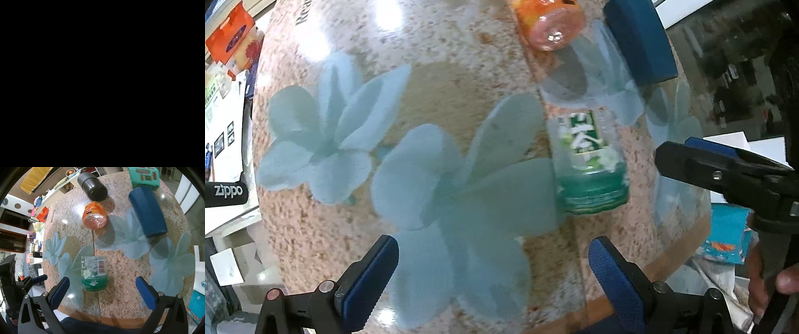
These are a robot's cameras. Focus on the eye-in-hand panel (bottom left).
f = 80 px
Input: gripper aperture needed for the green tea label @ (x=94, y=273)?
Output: 5.6 centimeters
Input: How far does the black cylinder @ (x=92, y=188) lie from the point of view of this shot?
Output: 17.4 centimeters
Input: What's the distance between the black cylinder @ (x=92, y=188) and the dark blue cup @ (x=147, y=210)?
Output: 17.0 centimeters
